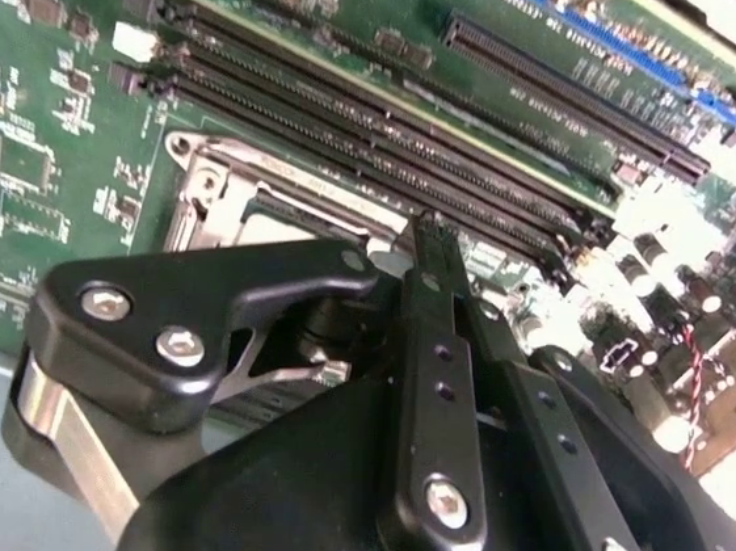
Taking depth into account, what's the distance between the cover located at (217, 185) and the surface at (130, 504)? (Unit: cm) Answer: Somewhere around 11.8 centimetres.
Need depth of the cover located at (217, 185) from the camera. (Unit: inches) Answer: I'd say 6.5 inches.
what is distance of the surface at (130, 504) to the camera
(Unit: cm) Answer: 6.3 centimetres.
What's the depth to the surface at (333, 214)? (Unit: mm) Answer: The camera is 171 millimetres from the surface at (333, 214).
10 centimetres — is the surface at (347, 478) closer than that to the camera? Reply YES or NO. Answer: YES
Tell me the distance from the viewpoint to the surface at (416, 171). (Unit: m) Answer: Around 0.162 metres.
